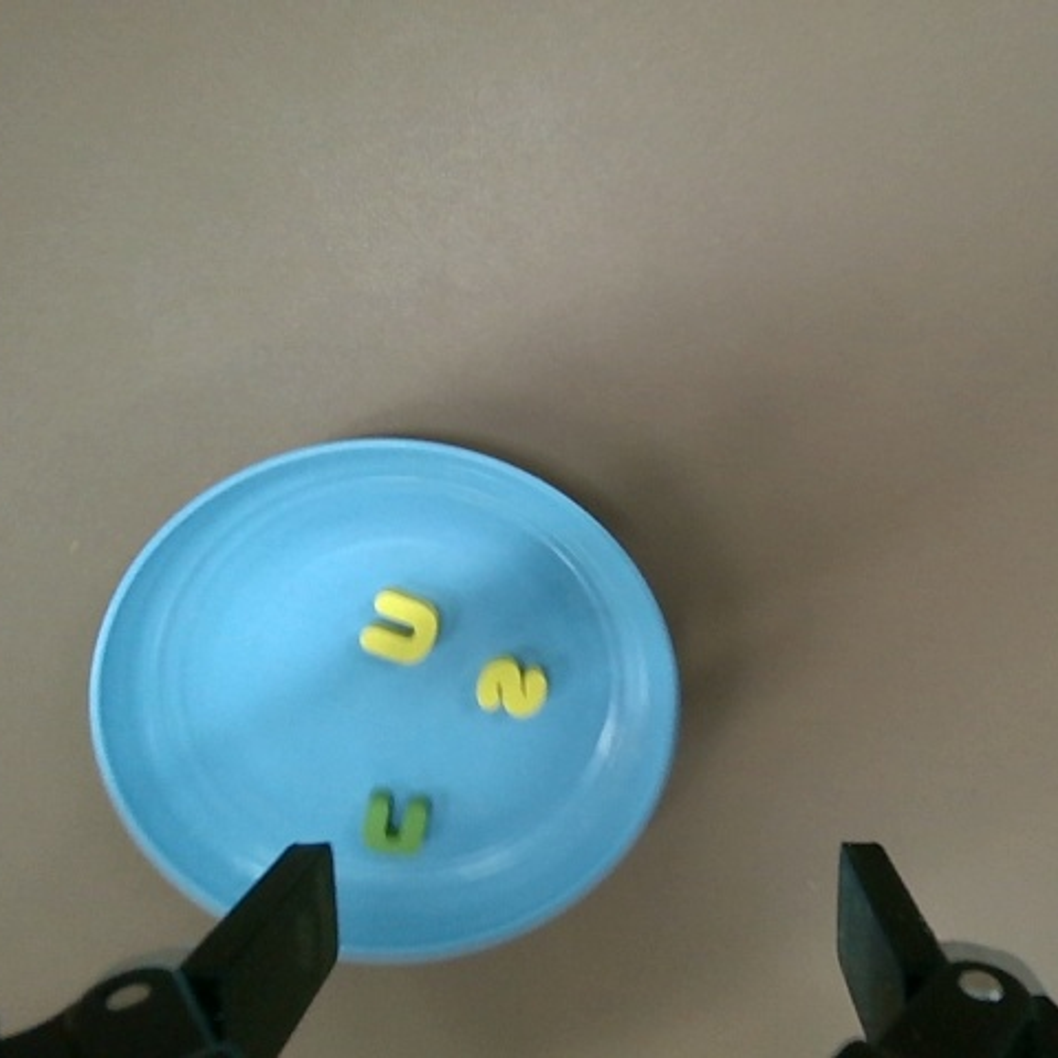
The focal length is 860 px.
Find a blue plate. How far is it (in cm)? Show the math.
Location: (252, 728)
Endpoints: (113, 600), (660, 792)
Size in pixels = sqrt((660 - 113)^2 + (792 - 600)^2) = 580 px
Physical size ≈ 19.7 cm
Distance = focal length * physical size / size in pixels = 860 * 19.7 / 580 = 29.2 cm
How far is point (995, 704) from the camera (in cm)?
36.4
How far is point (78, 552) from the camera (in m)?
0.29
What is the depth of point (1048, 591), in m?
0.36
